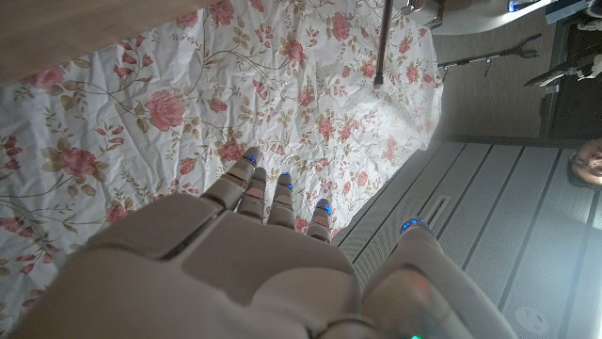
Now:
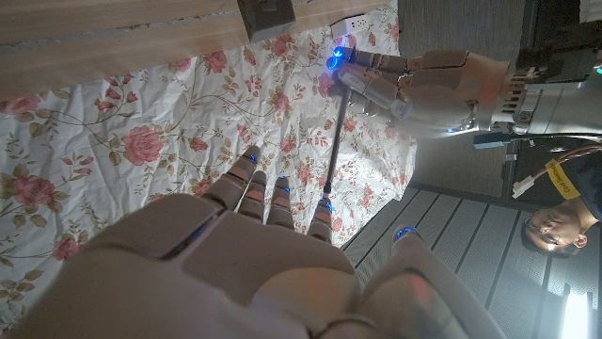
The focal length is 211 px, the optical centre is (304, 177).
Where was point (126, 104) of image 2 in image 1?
[143, 68]
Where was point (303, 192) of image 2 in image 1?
[326, 147]
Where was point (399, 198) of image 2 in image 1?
[425, 147]
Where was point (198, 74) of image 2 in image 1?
[207, 29]
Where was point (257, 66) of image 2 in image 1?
[265, 12]
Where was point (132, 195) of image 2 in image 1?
[164, 161]
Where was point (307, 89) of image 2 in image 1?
[320, 33]
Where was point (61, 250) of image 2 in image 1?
[113, 216]
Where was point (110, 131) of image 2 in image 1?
[133, 98]
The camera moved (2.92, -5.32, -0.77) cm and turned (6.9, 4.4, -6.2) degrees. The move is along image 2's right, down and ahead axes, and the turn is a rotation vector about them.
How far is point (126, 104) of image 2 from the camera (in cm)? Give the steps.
Match in image 1: (143, 68)
Lens distortion: small, but non-square pixels can throw off triangulation
Depth ≈ 46.1 cm
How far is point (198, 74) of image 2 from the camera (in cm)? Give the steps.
Match in image 1: (207, 29)
Lens distortion: small, but non-square pixels can throw off triangulation
Depth ≈ 53.4 cm
